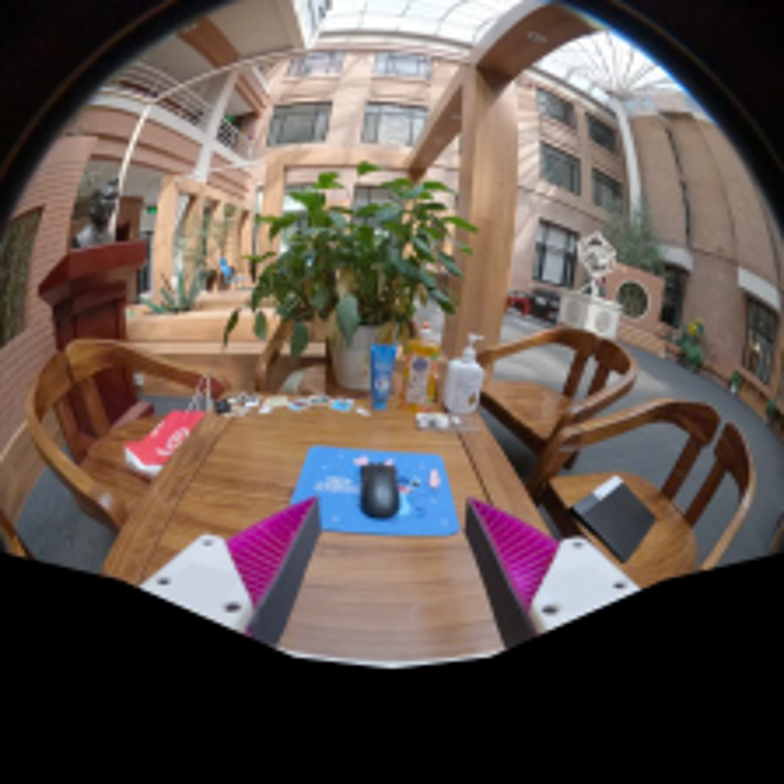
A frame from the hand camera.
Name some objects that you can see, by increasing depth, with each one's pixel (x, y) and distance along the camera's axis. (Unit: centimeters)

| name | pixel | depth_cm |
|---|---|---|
| black computer mouse | [379, 498] | 42.5 |
| blue mouse pad | [327, 474] | 50.8 |
| black notebook | [610, 512] | 61.7 |
| red paper bag | [155, 449] | 65.4 |
| orange bottle | [421, 358] | 69.2 |
| blue tube | [383, 355] | 70.2 |
| white pump bottle | [463, 379] | 72.5 |
| wooden chair | [533, 414] | 115.4 |
| white sculpture | [596, 253] | 464.7 |

